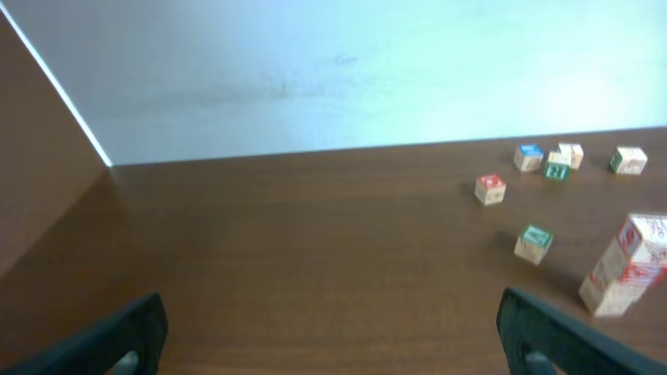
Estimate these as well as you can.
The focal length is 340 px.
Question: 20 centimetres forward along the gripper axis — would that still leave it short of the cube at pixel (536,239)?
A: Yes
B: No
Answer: A

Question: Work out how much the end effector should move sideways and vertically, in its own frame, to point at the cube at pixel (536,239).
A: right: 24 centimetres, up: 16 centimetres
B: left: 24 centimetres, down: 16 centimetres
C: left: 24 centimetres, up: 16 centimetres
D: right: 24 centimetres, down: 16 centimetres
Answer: D

